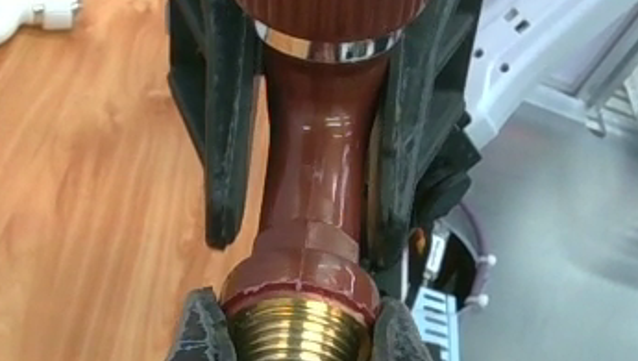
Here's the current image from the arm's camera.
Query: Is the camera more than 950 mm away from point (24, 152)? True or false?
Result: False.
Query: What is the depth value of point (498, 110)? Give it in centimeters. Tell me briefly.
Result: From the lens, point (498, 110) is about 49.7 cm away.
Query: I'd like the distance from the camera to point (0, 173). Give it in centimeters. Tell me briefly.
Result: From the viewpoint of this photo, point (0, 173) is 53.2 cm away.
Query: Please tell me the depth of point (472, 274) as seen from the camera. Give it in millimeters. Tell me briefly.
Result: Point (472, 274) has a depth from the camera of 620 mm.
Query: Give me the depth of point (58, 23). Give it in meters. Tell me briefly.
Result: Looking through the camera, point (58, 23) is about 0.625 m away.
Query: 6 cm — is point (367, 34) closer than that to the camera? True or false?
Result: False.
